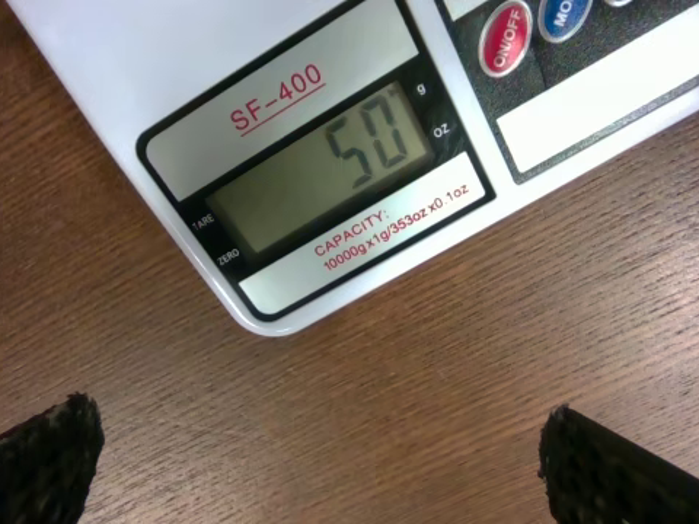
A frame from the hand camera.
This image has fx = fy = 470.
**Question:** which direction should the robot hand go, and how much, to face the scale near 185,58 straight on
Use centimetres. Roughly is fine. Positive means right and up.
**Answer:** -3, +7

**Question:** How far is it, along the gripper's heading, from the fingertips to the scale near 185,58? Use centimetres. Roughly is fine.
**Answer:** 4

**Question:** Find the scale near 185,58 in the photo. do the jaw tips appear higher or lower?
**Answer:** lower

